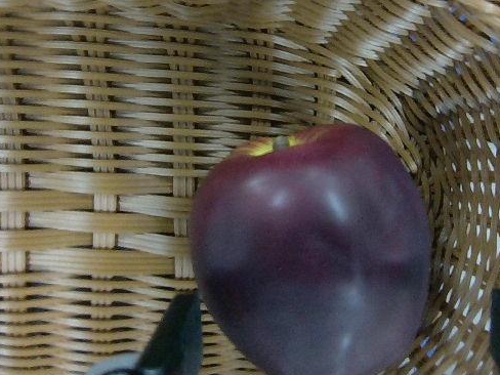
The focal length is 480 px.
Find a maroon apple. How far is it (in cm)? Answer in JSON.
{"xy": [310, 232], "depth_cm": 15.0}
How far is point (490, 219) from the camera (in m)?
0.205
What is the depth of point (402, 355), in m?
0.173
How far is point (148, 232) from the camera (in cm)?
20.1
